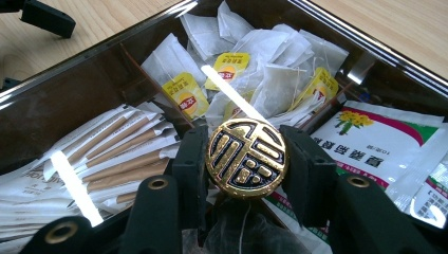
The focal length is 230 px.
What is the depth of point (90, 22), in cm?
25.6
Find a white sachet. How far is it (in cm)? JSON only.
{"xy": [201, 29], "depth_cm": 17.6}
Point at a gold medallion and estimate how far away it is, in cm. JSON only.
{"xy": [246, 156], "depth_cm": 8.7}
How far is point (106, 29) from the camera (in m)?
0.251
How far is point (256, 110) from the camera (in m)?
0.146
